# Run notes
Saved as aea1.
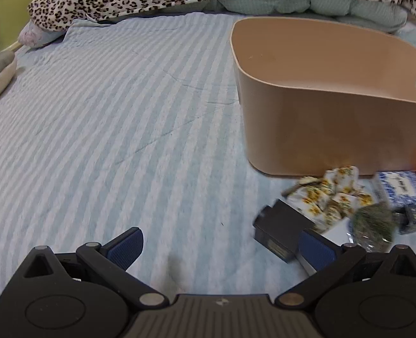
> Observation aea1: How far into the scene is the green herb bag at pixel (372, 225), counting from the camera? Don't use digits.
Seven inches.
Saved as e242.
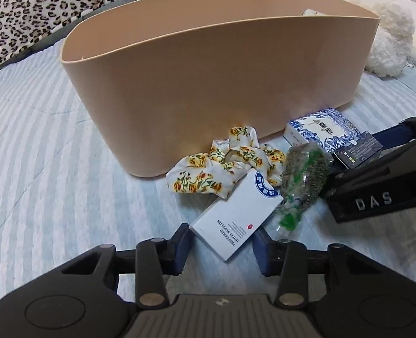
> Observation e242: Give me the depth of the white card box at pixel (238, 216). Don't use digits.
Six inches.
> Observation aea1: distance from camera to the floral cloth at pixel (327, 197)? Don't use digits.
Eight inches.
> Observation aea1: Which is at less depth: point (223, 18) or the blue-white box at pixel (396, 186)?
The blue-white box at pixel (396, 186).
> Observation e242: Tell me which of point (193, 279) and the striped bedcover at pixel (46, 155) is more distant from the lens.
The striped bedcover at pixel (46, 155).
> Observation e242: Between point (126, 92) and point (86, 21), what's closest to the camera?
Point (126, 92).
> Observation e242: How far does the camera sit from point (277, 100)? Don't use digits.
Seven inches.
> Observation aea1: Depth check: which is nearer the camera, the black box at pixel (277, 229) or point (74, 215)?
The black box at pixel (277, 229).
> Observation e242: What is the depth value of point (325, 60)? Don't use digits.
Six inches.
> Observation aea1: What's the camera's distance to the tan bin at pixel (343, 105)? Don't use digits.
Six inches.
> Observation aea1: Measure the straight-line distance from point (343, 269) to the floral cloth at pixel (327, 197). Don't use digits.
Six inches.
